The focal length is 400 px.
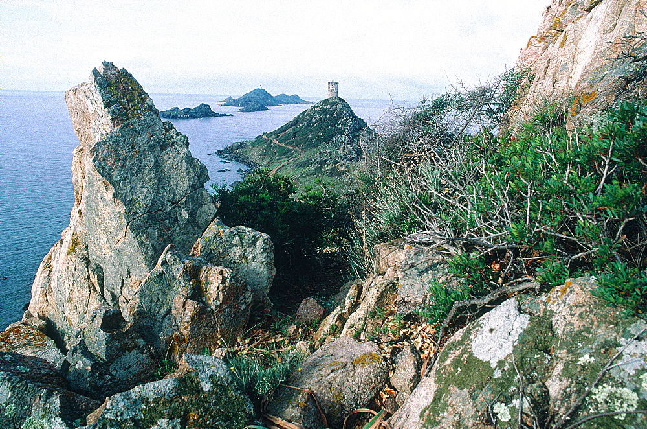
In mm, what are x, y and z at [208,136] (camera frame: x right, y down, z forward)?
(-18144, -12318, 63844)

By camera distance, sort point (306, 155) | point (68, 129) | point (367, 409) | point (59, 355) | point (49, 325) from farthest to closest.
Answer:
point (68, 129)
point (306, 155)
point (49, 325)
point (59, 355)
point (367, 409)

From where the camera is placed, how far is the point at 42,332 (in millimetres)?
8383

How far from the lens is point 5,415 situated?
402 centimetres

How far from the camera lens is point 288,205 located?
10.1 m

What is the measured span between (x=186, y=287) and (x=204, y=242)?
1.28 metres

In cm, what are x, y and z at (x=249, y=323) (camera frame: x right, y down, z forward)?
(-136, 199, 742)

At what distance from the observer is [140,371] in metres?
6.02

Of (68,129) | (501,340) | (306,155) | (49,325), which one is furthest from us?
(68,129)

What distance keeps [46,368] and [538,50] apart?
15311 millimetres

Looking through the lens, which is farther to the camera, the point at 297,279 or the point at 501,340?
the point at 297,279

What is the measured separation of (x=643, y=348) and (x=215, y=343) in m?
5.78

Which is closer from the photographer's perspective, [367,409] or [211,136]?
[367,409]

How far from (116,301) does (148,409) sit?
526cm

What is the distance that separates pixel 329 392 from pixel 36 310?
8.52m

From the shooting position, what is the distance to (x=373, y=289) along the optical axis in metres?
6.05

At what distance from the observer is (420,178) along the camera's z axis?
312 inches

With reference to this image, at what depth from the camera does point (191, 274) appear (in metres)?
6.86

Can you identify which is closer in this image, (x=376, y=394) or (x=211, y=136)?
(x=376, y=394)

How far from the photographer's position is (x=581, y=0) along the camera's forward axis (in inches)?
487

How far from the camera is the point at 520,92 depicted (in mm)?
12430

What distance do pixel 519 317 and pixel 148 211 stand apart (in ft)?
22.3

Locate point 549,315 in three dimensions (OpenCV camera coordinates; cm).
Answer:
(186, 83, 333)
